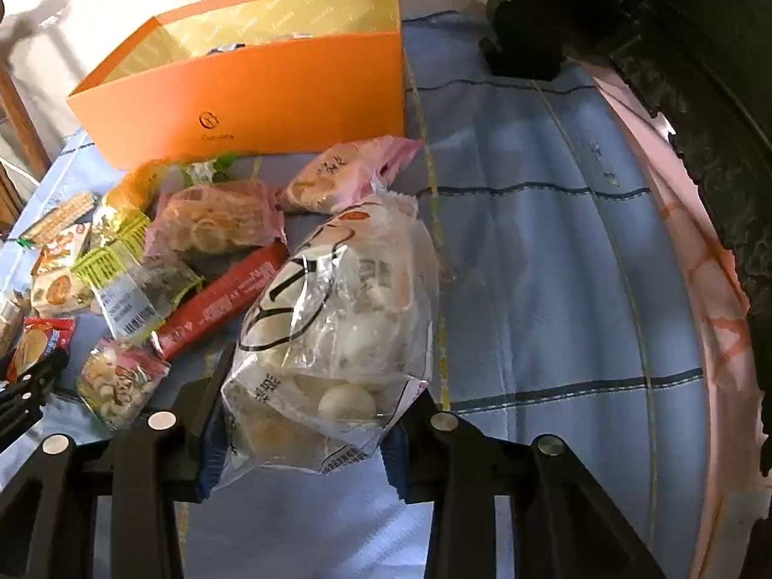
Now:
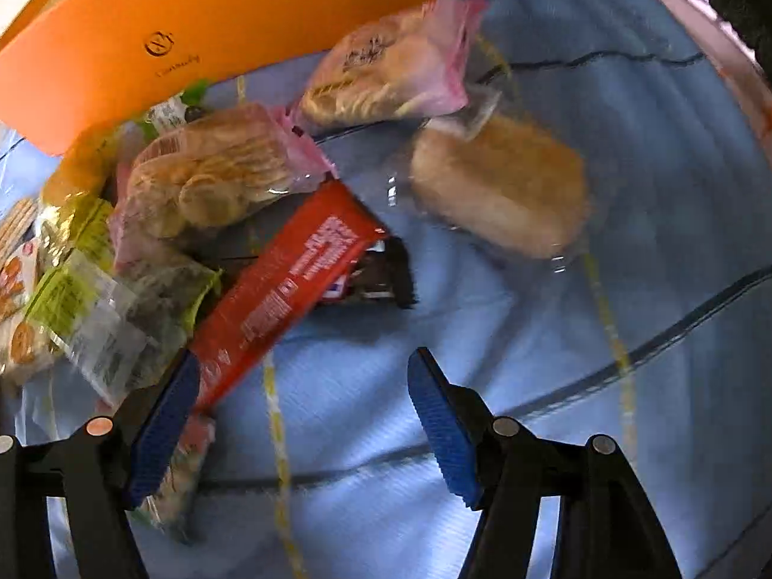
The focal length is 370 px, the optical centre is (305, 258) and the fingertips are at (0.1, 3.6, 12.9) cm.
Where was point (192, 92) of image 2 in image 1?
[223, 160]
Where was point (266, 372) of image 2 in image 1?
[212, 347]
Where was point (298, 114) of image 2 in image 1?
[282, 196]
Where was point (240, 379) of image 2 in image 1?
[194, 342]
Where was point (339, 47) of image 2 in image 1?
[322, 155]
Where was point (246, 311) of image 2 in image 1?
[209, 303]
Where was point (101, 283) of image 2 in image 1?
[131, 264]
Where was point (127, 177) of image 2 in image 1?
[164, 206]
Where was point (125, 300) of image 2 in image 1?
[142, 278]
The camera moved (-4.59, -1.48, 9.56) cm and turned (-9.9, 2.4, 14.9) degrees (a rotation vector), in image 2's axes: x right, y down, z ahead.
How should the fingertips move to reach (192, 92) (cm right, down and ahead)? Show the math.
Match in image 1: (223, 160)
Lens distortion: too large to triangulate
Depth ≈ 20.5 cm
Right of the camera ≈ -7.0 cm
Down from the camera ≈ -10.3 cm
From the fingertips = (right, down, depth) - fingertips = (-7.0, -10.3, 20.5) - (0.1, 3.6, 12.9) = (-7.1, -13.9, 7.6) cm
If I closed now, would that point be between the fingertips? no
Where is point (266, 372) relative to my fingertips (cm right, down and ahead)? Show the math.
Match in image 1: (212, 347)
Lens distortion: small
Without the rotation = (212, 347) rotated by (9.9, -2.4, -14.9) degrees = (216, 305)
Parallax in y = 305 - 372 = -67 px
Pixels from centre = 305 - 258 = 47 px
Depth = (focal length × move down - pixels from centre × move ahead) / parallax = (370 × (-1.48) - 47 × 9.56) / (-67) = (-547.6 - 449.32) / (-67) = -996.92 / (-67) = 14.9 cm
Right of the camera ≈ -1.6 cm
Down from the camera ≈ 4.8 cm
From the fingertips = (right, down, depth) - fingertips = (-1.6, 4.8, 14.9) - (0.1, 3.6, 12.9) = (-1.7, 1.2, 2.0) cm
If I closed now, would that point be between the fingertips? no
